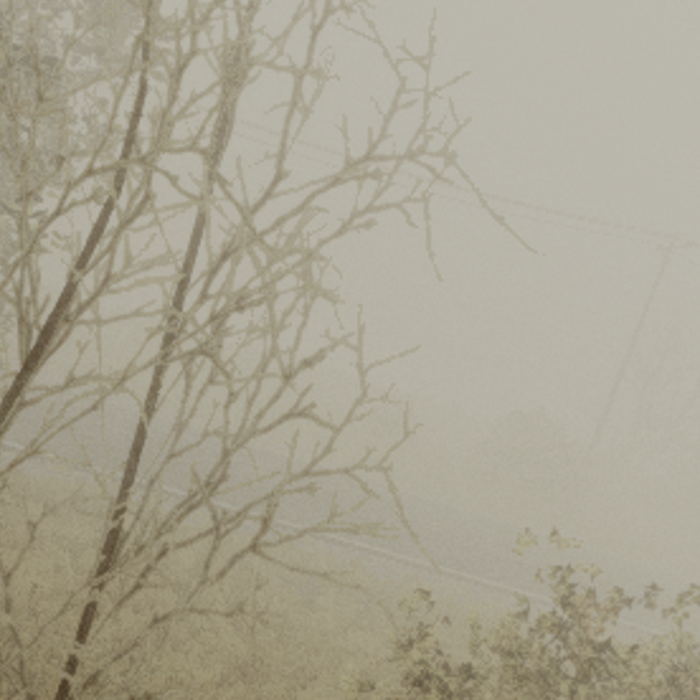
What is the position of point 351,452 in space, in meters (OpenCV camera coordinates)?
(0.00, 4.25, 31.78)

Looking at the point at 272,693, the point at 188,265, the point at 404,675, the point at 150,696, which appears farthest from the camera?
the point at 272,693

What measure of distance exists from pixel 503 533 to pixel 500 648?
672 inches

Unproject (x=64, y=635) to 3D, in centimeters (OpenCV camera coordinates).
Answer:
(-454, 457, 1218)

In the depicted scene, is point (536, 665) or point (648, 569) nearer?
point (536, 665)

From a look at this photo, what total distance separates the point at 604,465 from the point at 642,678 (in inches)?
1134

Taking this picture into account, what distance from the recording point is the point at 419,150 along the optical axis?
6.76 meters

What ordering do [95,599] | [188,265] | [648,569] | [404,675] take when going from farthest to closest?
[648,569], [404,675], [188,265], [95,599]

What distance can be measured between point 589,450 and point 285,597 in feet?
73.6

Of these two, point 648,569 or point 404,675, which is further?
point 648,569

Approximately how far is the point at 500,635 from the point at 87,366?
25.6 meters

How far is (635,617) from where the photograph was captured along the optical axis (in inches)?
895

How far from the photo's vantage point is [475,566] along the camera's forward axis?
22425 millimetres

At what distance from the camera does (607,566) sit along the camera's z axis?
2708 centimetres

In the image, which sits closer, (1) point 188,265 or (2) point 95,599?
(2) point 95,599

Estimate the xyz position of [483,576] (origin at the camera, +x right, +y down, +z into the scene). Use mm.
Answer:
(3656, 6388, 21870)

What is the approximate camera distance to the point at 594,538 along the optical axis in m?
31.4

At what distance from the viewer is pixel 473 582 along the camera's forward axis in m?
21.4

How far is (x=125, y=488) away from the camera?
6221 millimetres

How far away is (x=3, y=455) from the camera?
19.4 meters
